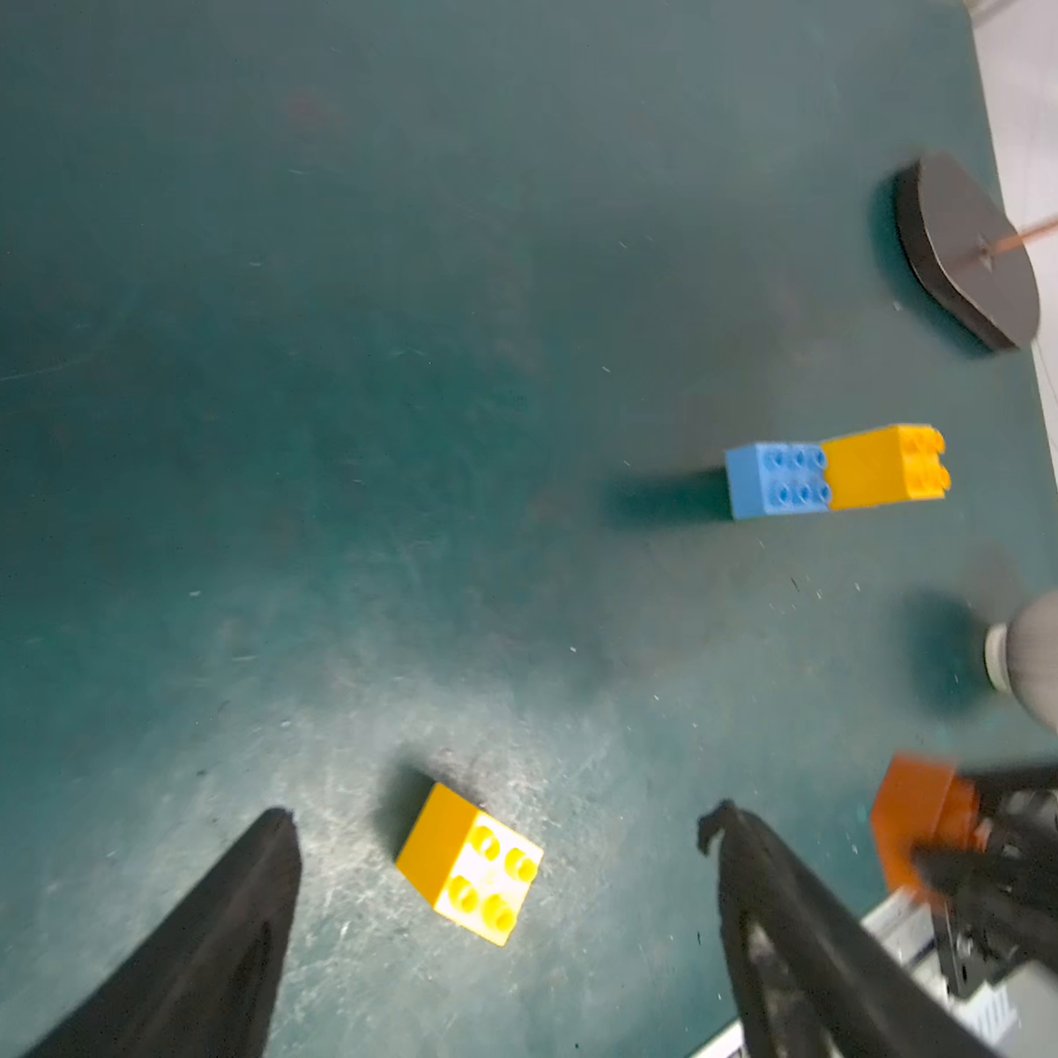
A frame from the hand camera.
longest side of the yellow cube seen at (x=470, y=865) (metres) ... 0.046
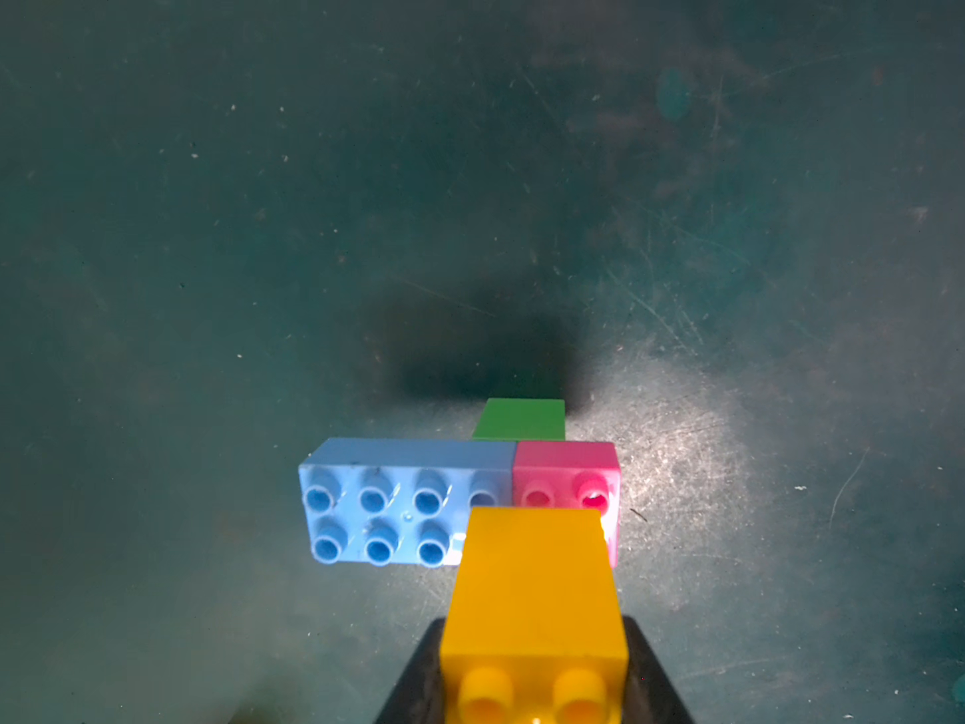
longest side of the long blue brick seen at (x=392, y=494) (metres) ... 0.062
